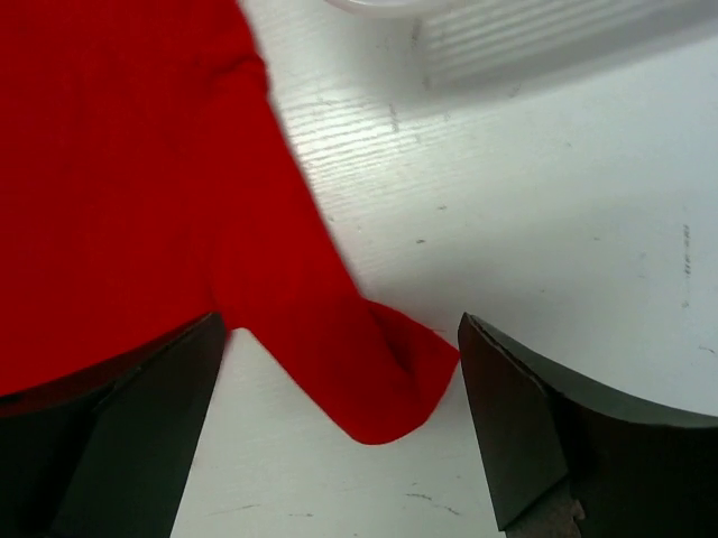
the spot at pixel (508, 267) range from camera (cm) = 24
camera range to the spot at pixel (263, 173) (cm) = 25
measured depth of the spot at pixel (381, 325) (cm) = 25
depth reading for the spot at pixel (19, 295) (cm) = 26
